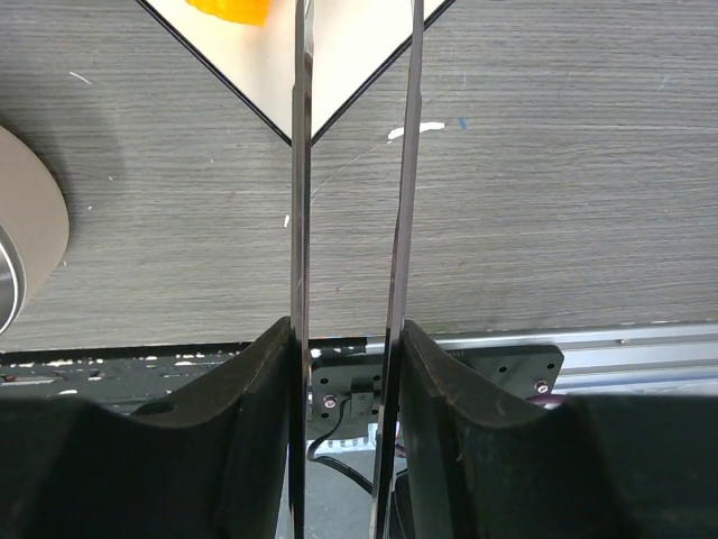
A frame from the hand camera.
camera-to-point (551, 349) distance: 34.7 cm
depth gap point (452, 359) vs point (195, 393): 2.1 cm
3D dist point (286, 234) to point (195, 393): 19.4 cm
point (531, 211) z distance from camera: 28.0 cm
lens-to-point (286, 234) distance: 27.0 cm
